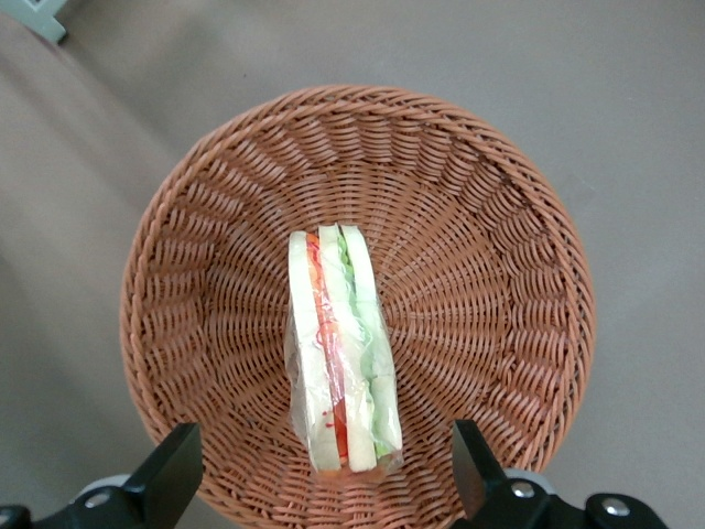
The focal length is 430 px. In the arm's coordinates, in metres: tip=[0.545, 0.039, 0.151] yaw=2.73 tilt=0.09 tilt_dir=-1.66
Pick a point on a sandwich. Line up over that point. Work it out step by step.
Sandwich: pixel (346, 380)
Going straight down, the gripper lands at: (333, 367)
Offset right in the picture ≈ 0.007 m
Offset up in the picture ≈ -0.006 m
Picture right, in the arm's axes = (cos(yaw), sin(yaw)) = (cos(2.73), sin(2.73)) = (-0.916, 0.400)
Picture up, in the arm's axes = (-sin(yaw), cos(yaw)) = (-0.400, -0.916)
Move = offset right × picture right + offset up × picture up = 0.007 × (-0.916, 0.400) + (-0.006) × (-0.400, -0.916) = (-0.004, 0.008) m
Target = tip + move = (0.545, 0.039) + (-0.004, 0.008) = (0.541, 0.047) m
Distance to move = √((-0.004)² + 0.008²) = 0.009 m
Lined up already (within 0.02 m)? 0.009 < 0.02, so yes
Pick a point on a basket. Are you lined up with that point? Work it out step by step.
Basket: pixel (478, 258)
Going straight down, the gripper lands at: (333, 367)
Offset right in the picture ≈ 0.093 m
Offset up in the picture ≈ 0.048 m
Picture right, in the arm's axes = (cos(yaw), sin(yaw)) = (cos(2.73), sin(2.73)) = (-0.916, 0.400)
Picture up, in the arm's axes = (-sin(yaw), cos(yaw)) = (-0.400, -0.916)
Move = offset right × picture right + offset up × picture up = 0.093 × (-0.916, 0.400) + 0.048 × (-0.400, -0.916) = (-0.104, -0.007) m
Target = tip + move = (0.545, 0.039) + (-0.104, -0.007) = (0.441, 0.032) m
Distance to move = √((-0.104)² + (-0.007)²) = 0.104 m
Lined up (within 0.02 m)? 0.104 ≥ 0.02, so no
